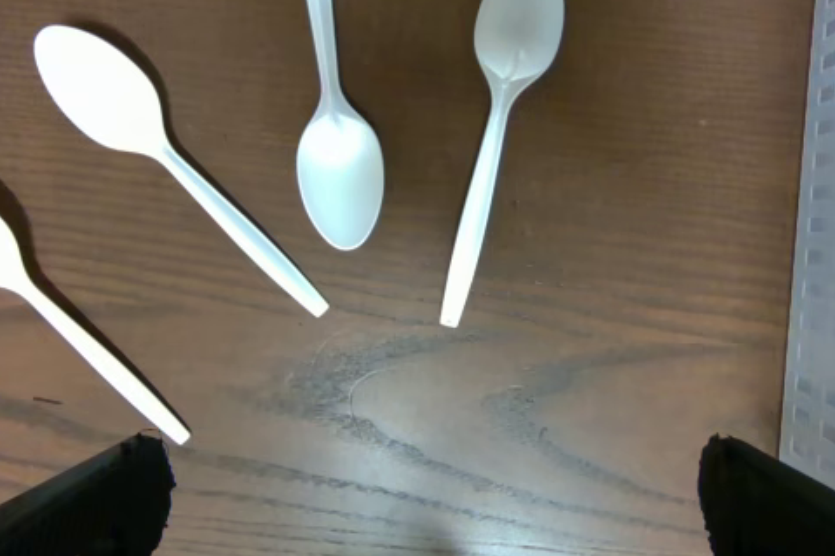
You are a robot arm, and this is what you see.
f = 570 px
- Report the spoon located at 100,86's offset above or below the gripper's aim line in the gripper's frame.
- It's 35 mm up in the gripper's frame.
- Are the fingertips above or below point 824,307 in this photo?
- The fingertips appear below point 824,307 in the photo.
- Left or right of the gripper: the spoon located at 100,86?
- Left for the spoon located at 100,86.
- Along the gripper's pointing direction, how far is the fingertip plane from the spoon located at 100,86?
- Approximately 184 mm.
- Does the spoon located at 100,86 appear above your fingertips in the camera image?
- Yes.
